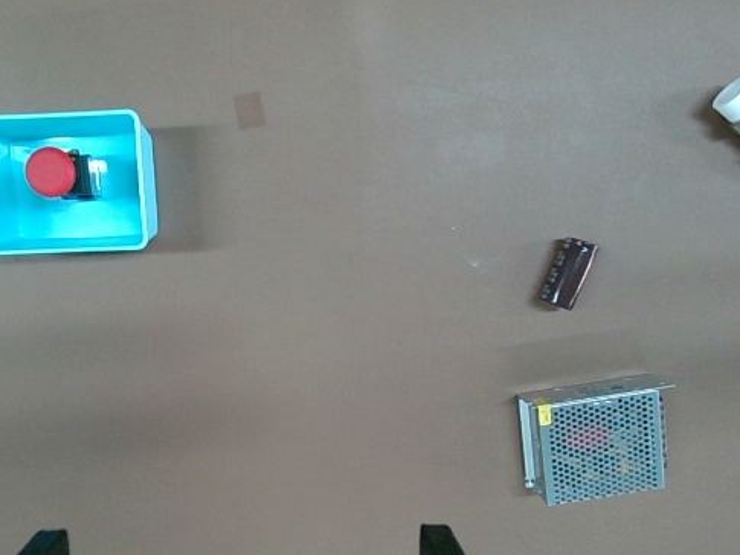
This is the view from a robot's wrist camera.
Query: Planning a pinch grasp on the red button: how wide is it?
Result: 0.037 m
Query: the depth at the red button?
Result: 0.456 m
